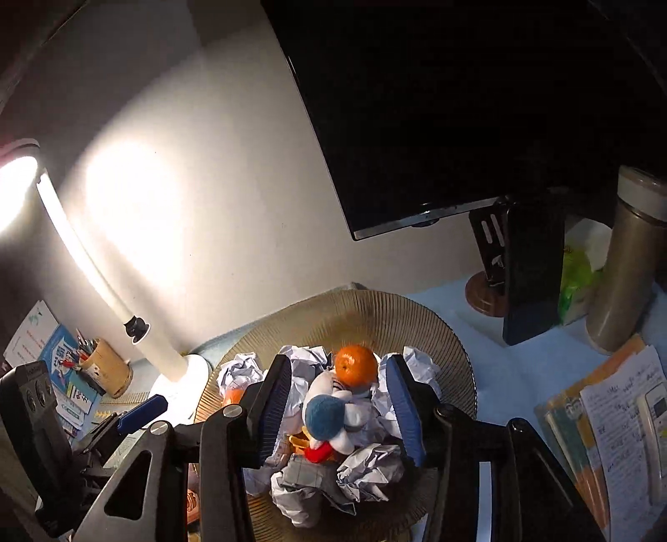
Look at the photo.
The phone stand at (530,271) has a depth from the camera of 20.0 centimetres.
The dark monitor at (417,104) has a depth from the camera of 13.2 centimetres.
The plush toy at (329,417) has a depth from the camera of 17.6 centimetres.
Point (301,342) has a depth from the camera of 31.6 centimetres.
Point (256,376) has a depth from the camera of 25.2 centimetres.
